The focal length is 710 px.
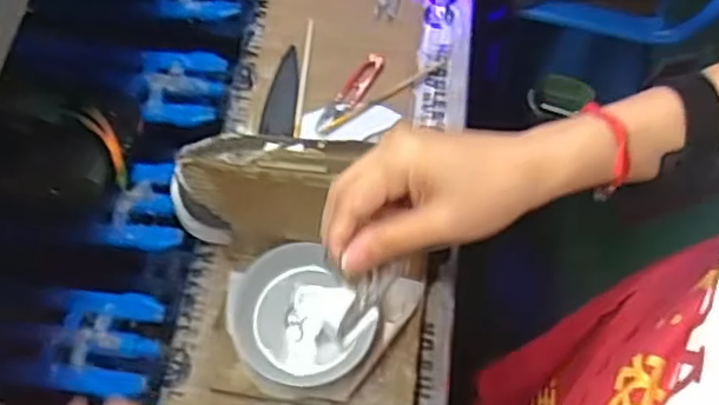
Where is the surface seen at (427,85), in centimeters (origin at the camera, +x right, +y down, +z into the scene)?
(6.7, -11.8, 70.8)

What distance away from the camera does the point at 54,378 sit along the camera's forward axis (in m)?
0.654

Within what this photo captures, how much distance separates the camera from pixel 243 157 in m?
0.623

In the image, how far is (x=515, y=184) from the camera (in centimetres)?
37.0

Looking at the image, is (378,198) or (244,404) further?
(244,404)

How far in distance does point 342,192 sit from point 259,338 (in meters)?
0.239

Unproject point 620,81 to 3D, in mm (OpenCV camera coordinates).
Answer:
(386, -181, 1055)

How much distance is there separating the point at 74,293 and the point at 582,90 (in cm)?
79.4

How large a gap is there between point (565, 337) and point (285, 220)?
263mm

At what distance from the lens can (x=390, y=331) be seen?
58.3 cm

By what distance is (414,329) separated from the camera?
1.984 feet

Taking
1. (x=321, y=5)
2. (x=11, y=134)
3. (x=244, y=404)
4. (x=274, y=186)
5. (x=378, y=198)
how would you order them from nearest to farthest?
1. (x=378, y=198)
2. (x=274, y=186)
3. (x=244, y=404)
4. (x=11, y=134)
5. (x=321, y=5)

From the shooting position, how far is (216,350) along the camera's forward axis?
61.5 centimetres

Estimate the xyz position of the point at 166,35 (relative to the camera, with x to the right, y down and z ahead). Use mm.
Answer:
(-232, -200, 834)

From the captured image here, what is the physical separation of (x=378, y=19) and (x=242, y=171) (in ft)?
1.034

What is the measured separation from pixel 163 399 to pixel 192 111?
0.993 feet

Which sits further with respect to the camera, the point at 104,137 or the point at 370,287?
the point at 104,137

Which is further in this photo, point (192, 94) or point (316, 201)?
point (192, 94)

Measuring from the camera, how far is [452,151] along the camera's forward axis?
37.3cm

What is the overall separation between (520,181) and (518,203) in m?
0.012

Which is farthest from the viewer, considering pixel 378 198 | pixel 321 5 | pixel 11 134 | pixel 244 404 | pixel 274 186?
pixel 321 5

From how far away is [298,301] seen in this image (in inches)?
23.53

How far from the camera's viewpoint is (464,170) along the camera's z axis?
1.190 feet
